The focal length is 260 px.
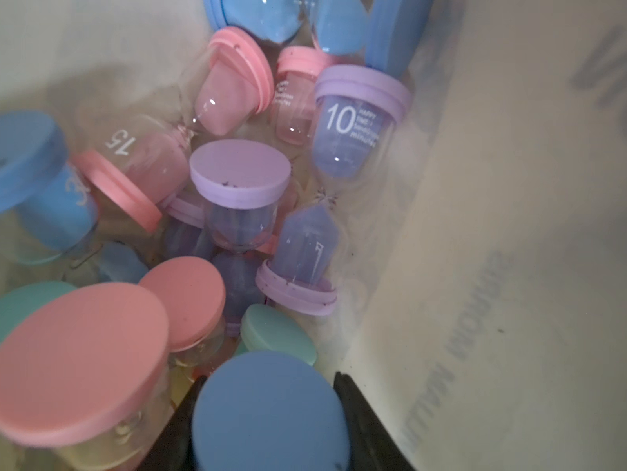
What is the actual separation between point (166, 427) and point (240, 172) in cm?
7.6

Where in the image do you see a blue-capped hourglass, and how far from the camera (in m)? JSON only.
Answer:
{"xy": [270, 415], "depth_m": 0.068}

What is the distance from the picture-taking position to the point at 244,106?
0.12m

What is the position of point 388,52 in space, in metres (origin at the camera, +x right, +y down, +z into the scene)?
(0.024, -0.057, 0.092)

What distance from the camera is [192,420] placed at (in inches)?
2.47

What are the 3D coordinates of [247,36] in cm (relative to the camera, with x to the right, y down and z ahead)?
(-2.9, -7.9, 11.0)

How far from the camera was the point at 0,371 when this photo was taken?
0.184ft

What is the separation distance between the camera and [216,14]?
0.11m

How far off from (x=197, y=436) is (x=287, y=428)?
0.88 inches

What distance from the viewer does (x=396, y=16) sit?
0.08 m

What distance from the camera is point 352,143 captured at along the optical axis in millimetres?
108

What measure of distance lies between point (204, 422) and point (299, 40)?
0.447 feet

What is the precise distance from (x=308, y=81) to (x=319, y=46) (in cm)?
1.2

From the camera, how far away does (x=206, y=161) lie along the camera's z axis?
9.7 cm

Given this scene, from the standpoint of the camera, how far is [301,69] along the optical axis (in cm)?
11.2
